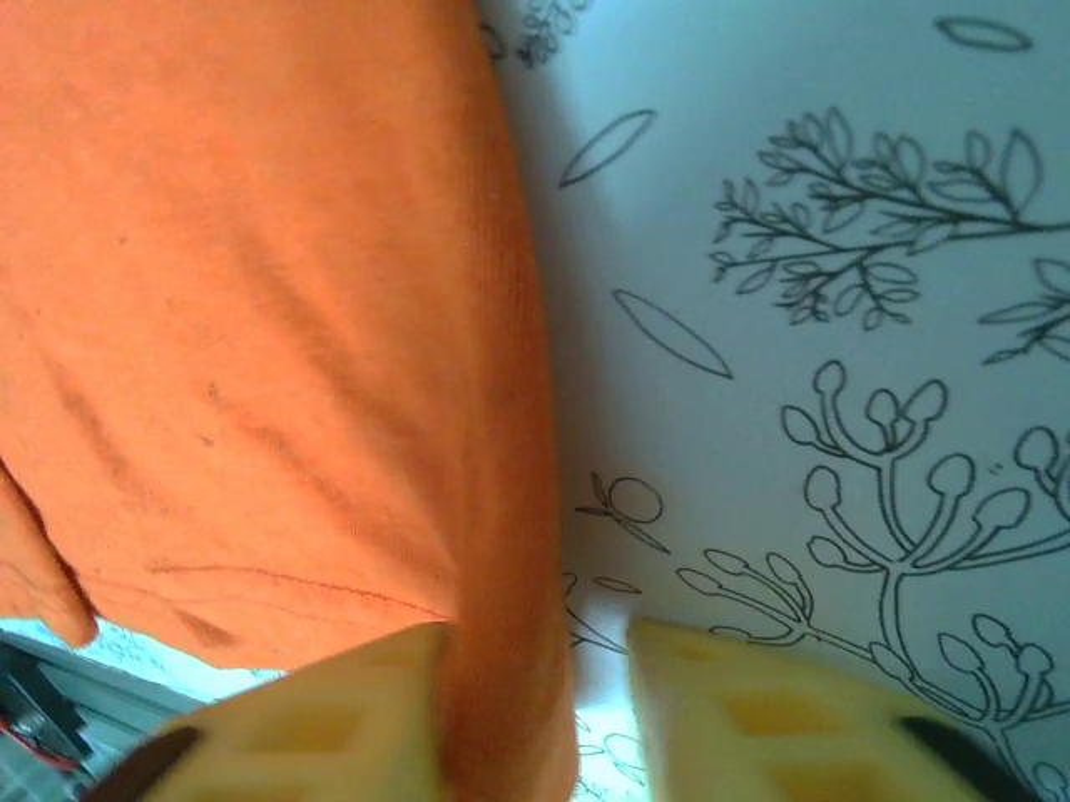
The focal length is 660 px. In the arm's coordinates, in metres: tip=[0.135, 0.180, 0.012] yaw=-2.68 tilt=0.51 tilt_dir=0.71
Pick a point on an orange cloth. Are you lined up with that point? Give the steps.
Orange cloth: pixel (276, 426)
Going straight down, the gripper lands at: (548, 649)
Offset right in the image ≈ -0.046 m
Offset up in the image ≈ 0.024 m
Image right, in the arm's axes = (cos(yaw), sin(yaw)) = (cos(-2.68), sin(-2.68)) = (-0.895, -0.445)
Image up, in the arm's axes = (-sin(yaw), cos(yaw)) = (0.445, -0.895)
Move = offset right × image right + offset up × image up = -0.046 × (-0.895, -0.445) + 0.024 × (0.445, -0.895) = (0.052, -0.001) m
New position = tip + move = (0.135, 0.180) + (0.052, -0.001) = (0.187, 0.179) m
Length of the move = √(0.052² + (-0.001)²) = 0.052 m
Lined up (within 0.02 m)? 0.052 ≥ 0.02, so no
